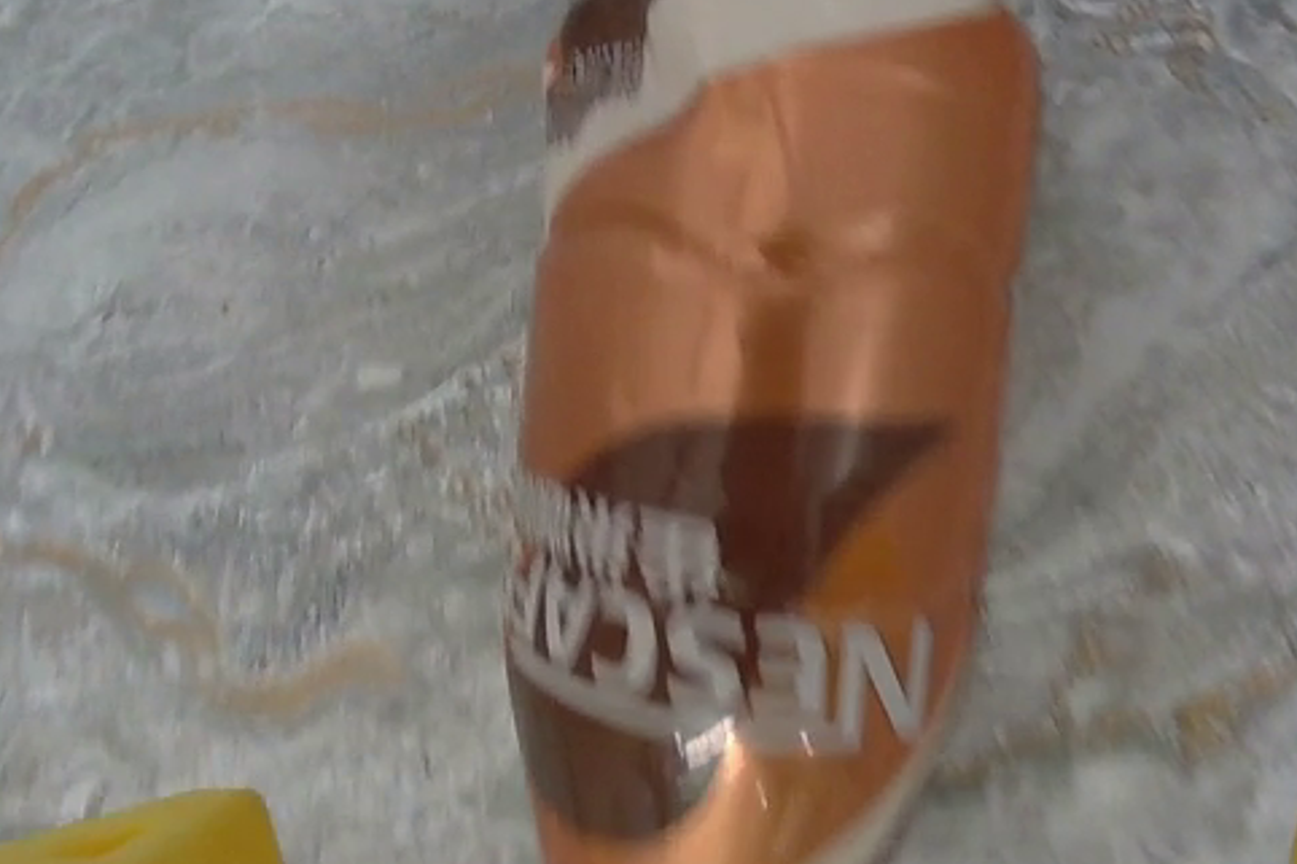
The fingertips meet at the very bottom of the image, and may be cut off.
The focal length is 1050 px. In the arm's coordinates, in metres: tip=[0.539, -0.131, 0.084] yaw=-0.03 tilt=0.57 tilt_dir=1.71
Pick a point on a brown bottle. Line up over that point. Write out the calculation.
Brown bottle: at (792, 160)
Going straight down, the gripper lands at: (798, 804)
Error right in the image ≈ 0.002 m
Error up in the image ≈ 0.060 m
Image right, in the arm's axes = (cos(yaw), sin(yaw)) = (cos(-0.03), sin(-0.03)) = (1.000, -0.030)
Image up, in the arm's axes = (-sin(yaw), cos(yaw)) = (0.030, 1.000)
Move = error right × image right + error up × image up = 0.002 × (1.000, -0.030) + 0.060 × (0.030, 1.000) = (0.004, 0.060) m
Target = tip + move = (0.539, -0.131) + (0.004, 0.060) = (0.543, -0.071) m
Distance to move = √(0.004² + 0.060²) = 0.060 m
Lined up before moving (within 0.02 m)? 0.060 ≥ 0.02, so no
